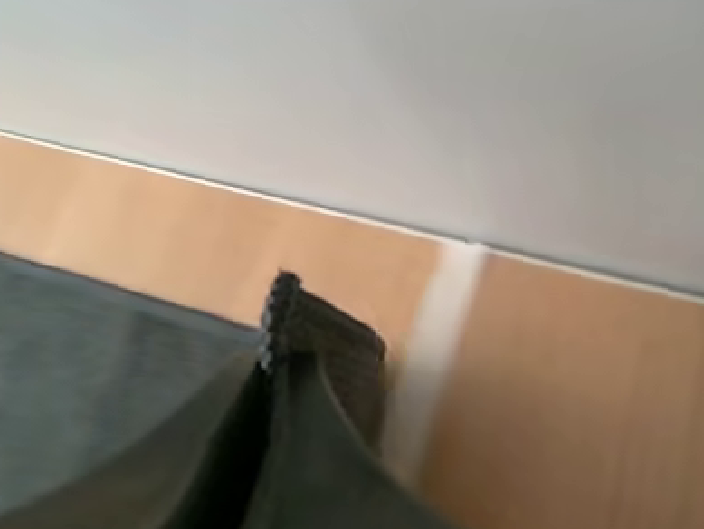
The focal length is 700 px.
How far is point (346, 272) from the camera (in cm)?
21.9
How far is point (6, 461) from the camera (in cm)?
22.1
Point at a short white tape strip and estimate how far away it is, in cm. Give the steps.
Position in the image: (440, 323)
Endpoints: (406, 353), (451, 367)
Size in pixels = sqrt((451 - 406)^2 + (367 - 353)^2) = 47 px
Actual size: about 1.3 cm
Depth = focal length * actual size / size in pixels = 700 * 1.3 / 47 = 19.4 cm
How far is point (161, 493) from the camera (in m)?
0.068
